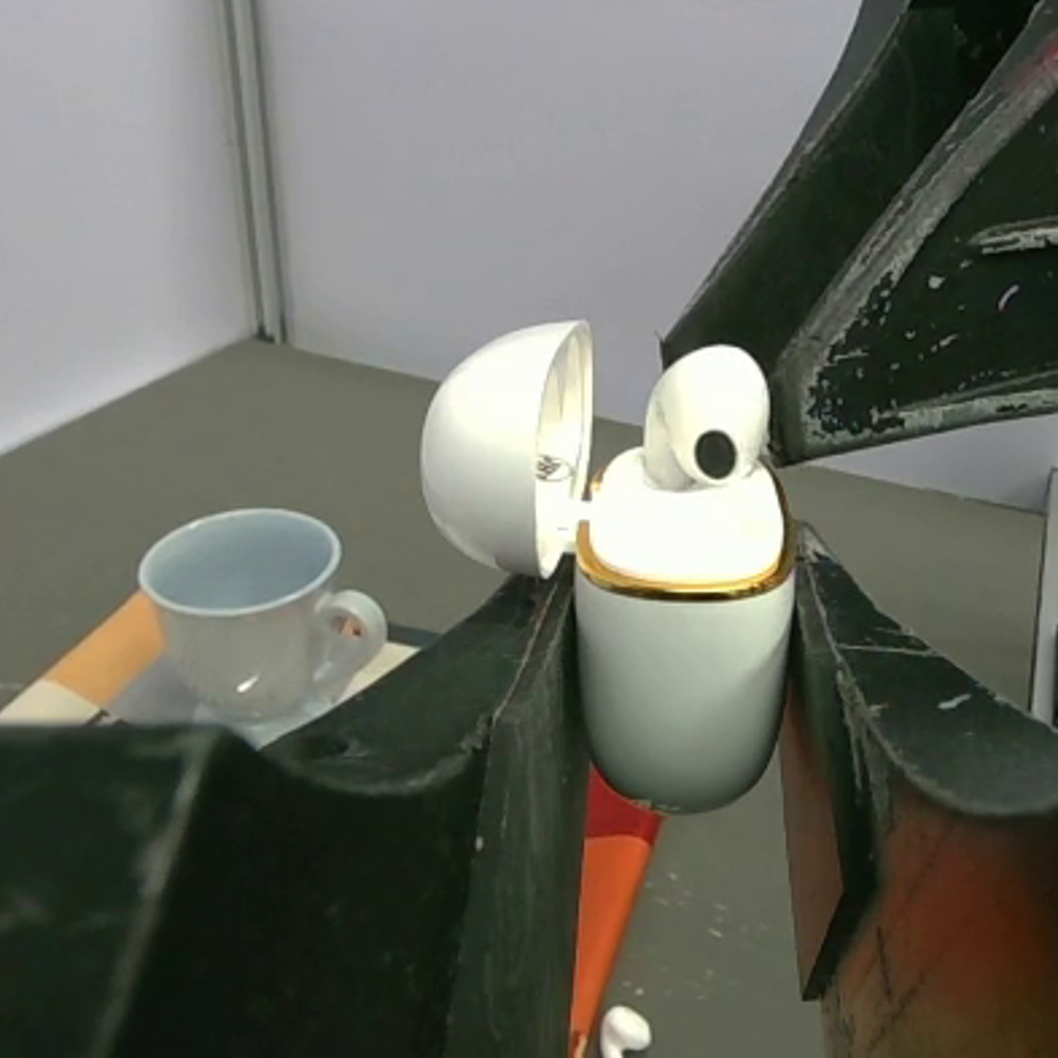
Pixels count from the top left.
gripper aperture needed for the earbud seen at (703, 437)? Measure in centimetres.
1.5 centimetres
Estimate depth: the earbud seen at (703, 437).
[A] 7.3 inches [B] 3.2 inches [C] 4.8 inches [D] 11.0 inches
[C] 4.8 inches
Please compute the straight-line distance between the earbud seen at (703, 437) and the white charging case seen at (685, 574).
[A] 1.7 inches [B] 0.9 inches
[B] 0.9 inches
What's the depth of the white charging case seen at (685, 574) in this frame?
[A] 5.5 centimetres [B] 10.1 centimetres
[B] 10.1 centimetres
